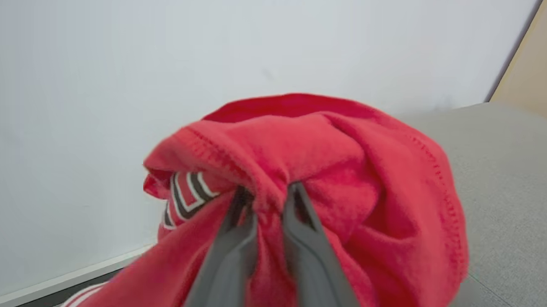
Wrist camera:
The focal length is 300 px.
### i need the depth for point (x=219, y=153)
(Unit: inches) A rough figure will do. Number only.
4

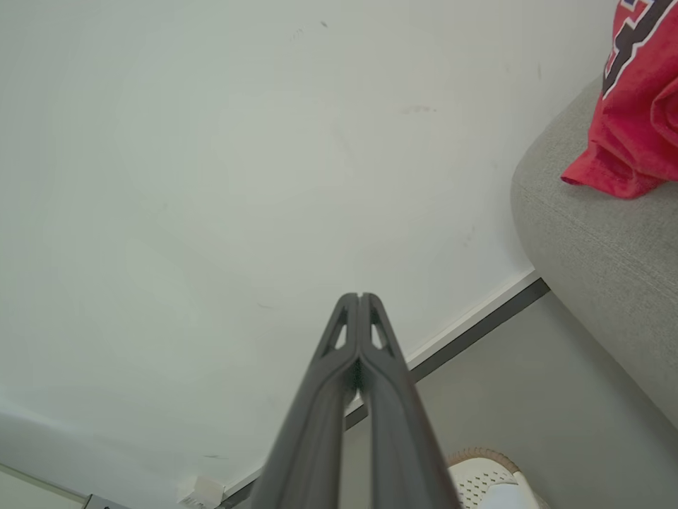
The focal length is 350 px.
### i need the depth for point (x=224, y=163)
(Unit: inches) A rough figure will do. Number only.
21

